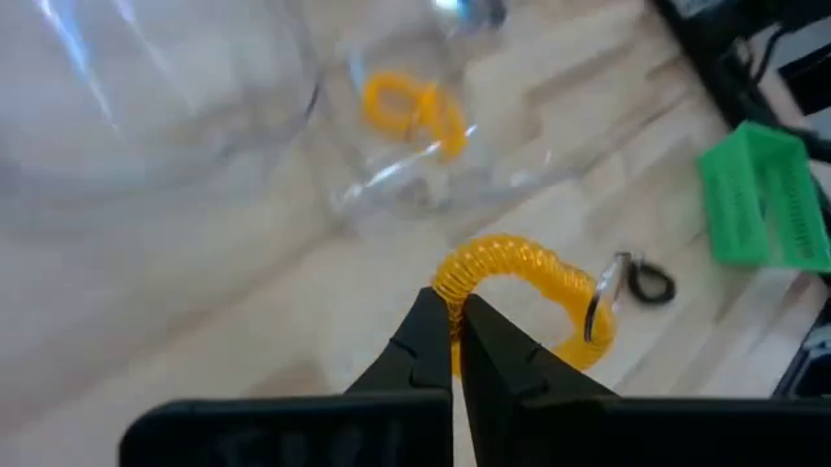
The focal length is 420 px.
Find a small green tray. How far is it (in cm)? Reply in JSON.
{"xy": [748, 161], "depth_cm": 42.5}
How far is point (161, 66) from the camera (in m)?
0.276
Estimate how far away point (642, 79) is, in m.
0.475
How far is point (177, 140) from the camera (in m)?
0.270
